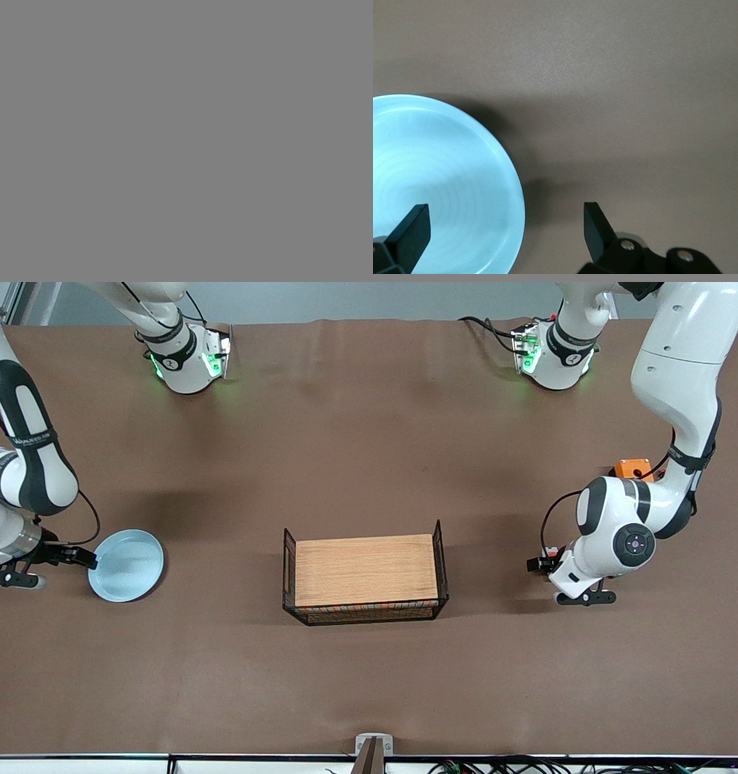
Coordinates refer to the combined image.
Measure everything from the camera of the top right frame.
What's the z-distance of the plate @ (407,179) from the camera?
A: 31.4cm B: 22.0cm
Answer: B
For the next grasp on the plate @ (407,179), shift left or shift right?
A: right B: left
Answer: B
